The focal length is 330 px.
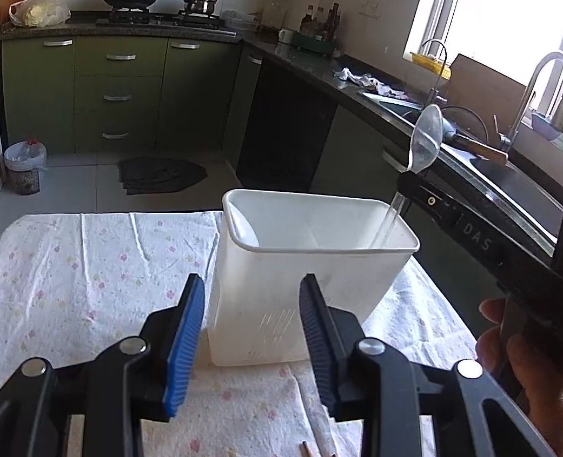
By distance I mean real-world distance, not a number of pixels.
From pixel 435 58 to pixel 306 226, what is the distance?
4.542ft

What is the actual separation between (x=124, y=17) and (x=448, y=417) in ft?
6.418

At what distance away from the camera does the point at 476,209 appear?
0.632 m

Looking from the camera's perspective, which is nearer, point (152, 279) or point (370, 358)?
point (370, 358)

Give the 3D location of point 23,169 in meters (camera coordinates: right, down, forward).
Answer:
(-1.251, -0.265, 1.245)

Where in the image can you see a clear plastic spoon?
(425,140)

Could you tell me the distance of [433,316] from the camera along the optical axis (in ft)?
1.362

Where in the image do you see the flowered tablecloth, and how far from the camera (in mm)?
(81, 280), 312 mm

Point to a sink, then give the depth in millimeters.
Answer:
[498,172], 882 millimeters

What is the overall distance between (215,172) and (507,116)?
1.560 m

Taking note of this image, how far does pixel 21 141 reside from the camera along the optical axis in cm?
130.7

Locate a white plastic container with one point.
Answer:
[263, 298]

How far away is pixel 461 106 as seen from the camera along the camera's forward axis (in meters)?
1.081

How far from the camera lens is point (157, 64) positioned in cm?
145.5

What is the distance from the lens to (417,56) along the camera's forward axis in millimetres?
1292

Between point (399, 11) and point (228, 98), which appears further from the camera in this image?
point (228, 98)

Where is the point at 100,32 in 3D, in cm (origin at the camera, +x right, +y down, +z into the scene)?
(-84.6, -92.5, 120.0)

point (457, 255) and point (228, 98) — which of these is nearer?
point (457, 255)

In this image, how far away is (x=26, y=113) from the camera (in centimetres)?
126.8

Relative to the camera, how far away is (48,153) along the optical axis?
4.867 feet

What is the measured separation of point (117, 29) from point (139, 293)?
1498 mm
